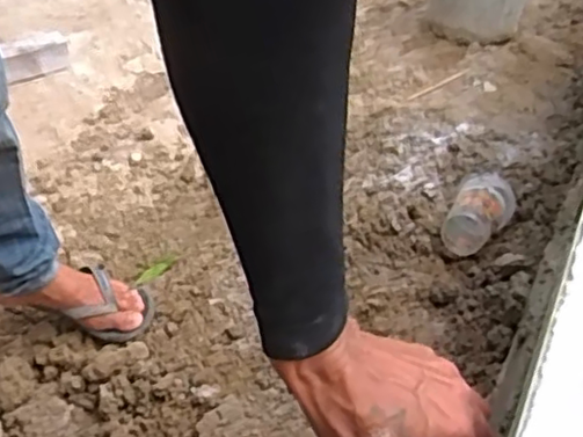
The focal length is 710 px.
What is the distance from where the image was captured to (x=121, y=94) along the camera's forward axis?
1.637 metres

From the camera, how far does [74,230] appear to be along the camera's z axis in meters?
1.315

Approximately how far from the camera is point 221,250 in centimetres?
114.3

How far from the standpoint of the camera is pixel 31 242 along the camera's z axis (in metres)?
0.953

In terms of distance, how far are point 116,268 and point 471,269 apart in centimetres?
61.8

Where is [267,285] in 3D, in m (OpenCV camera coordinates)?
(-0.012, 0.036, 0.370)

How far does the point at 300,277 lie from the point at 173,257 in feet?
2.886

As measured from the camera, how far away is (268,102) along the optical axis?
0.316 meters

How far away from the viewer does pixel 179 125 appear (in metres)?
1.569

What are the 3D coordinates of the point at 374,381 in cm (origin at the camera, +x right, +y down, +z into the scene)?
(4.7, 9.2, 39.0)

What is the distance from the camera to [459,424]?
38.5 centimetres

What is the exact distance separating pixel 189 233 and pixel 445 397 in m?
0.934

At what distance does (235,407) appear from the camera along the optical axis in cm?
83.6

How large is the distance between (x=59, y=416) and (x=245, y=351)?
0.943 feet

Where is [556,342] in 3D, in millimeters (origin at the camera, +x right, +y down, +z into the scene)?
(147, 69, 388)

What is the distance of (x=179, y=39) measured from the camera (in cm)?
32.4
